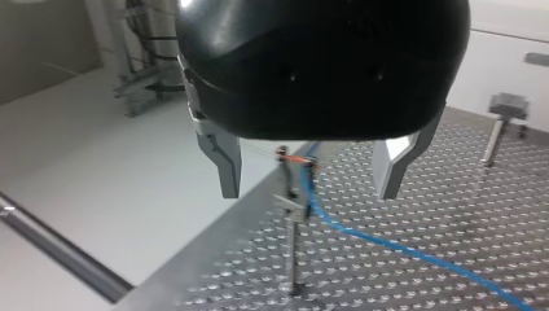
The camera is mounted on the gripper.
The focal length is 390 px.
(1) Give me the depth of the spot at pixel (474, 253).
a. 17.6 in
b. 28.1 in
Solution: a.
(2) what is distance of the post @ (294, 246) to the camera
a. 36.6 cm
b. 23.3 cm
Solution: a.
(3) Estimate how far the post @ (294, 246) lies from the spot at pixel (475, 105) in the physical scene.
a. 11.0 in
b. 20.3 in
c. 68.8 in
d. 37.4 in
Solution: d.
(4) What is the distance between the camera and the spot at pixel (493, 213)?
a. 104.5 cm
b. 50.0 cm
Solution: b.
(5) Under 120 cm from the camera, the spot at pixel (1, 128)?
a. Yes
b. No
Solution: b.
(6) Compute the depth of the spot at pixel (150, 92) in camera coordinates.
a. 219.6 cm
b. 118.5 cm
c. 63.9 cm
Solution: a.
